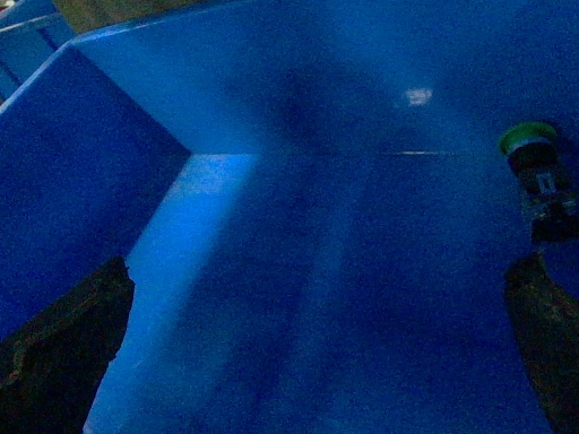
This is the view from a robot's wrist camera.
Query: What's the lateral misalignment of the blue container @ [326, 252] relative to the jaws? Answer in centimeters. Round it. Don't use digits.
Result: Three centimetres to the right.
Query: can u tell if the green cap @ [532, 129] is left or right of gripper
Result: Right.
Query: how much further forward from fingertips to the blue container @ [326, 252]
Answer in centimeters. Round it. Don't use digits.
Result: Twenty centimetres.
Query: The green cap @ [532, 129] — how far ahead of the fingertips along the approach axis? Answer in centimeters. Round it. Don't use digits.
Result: Twenty centimetres.
